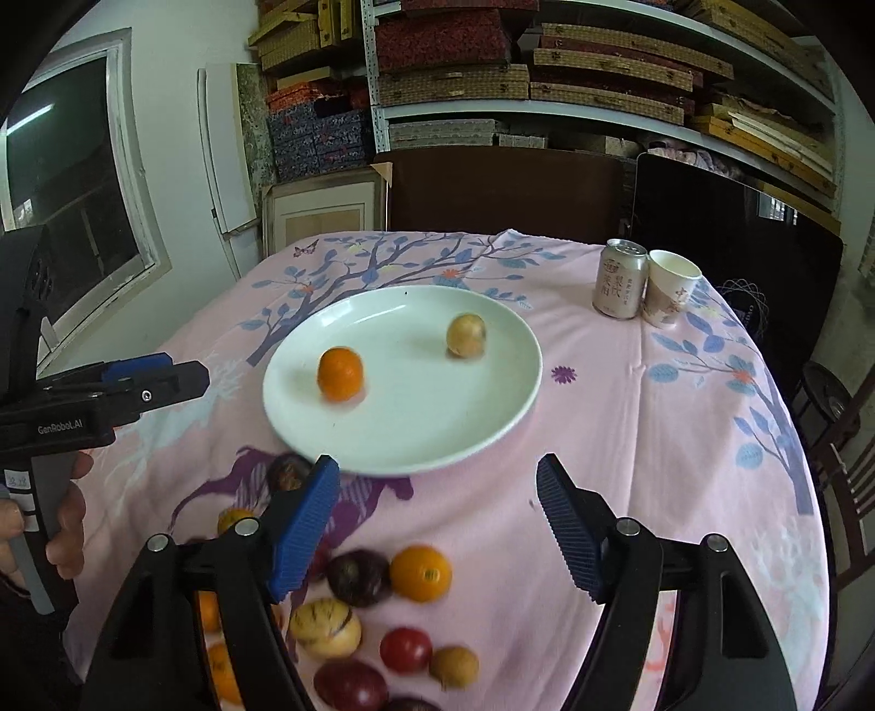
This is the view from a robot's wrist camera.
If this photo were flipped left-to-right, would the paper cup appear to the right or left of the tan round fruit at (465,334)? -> left
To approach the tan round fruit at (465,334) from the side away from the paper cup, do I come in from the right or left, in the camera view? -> left
